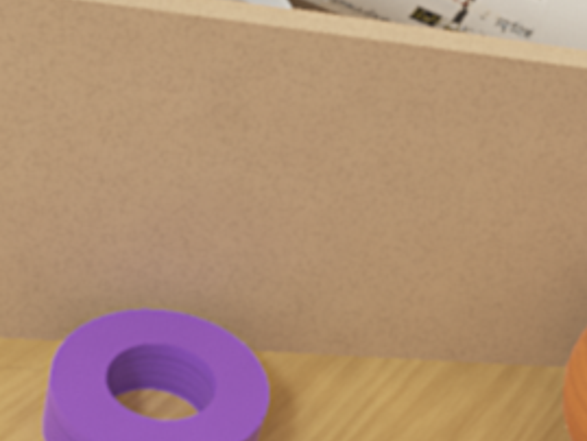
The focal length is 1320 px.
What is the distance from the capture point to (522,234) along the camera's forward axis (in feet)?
1.395

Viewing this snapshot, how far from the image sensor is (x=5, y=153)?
381 millimetres

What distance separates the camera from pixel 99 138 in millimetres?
382

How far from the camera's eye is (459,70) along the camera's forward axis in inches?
15.10

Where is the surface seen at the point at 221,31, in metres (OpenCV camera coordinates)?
(-0.020, -0.052, 0.366)

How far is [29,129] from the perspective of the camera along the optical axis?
37.7 centimetres

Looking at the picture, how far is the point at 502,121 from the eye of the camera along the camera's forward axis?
396 millimetres

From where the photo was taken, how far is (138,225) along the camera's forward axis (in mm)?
402

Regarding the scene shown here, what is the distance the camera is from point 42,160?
38.4 cm

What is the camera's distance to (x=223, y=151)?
39.0 centimetres
